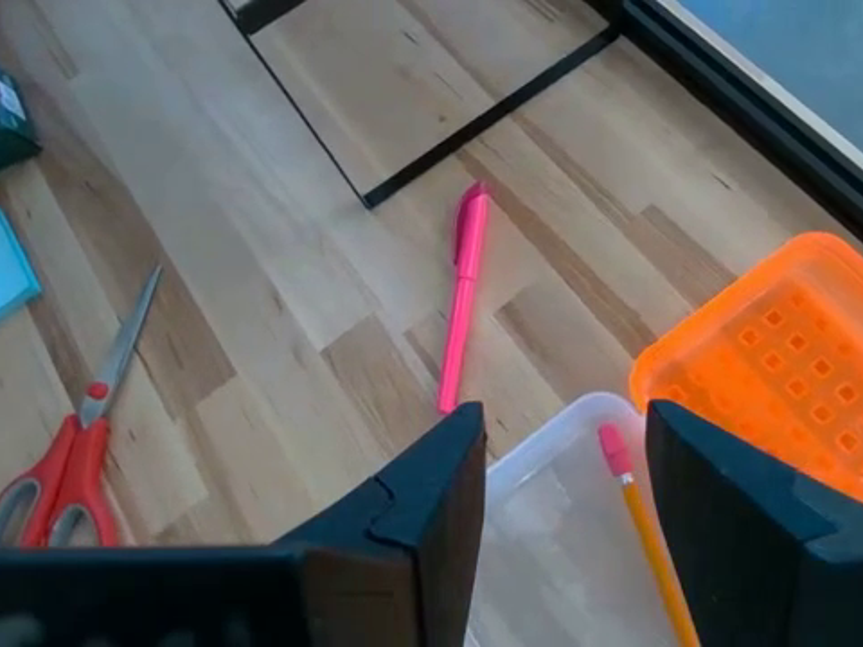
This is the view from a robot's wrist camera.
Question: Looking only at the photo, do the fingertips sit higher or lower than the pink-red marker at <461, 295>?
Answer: lower

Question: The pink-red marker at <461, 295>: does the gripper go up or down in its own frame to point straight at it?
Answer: down

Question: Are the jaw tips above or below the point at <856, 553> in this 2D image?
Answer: above

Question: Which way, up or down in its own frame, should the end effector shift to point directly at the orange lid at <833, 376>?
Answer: down

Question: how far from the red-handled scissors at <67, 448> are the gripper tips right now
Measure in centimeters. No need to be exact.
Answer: 34

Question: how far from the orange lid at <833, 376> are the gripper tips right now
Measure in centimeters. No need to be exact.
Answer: 24

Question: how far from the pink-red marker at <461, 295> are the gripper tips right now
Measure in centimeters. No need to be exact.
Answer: 23

